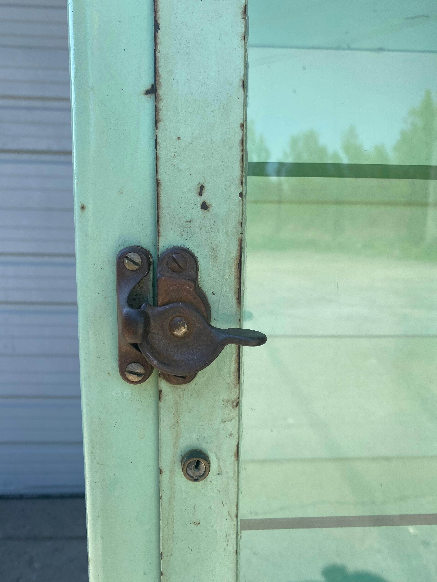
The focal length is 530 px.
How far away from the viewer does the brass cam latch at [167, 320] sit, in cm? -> 26 cm
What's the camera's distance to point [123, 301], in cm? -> 26 cm
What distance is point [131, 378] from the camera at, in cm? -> 27 cm
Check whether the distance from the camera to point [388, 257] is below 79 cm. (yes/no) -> yes
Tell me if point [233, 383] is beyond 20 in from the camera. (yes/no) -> no
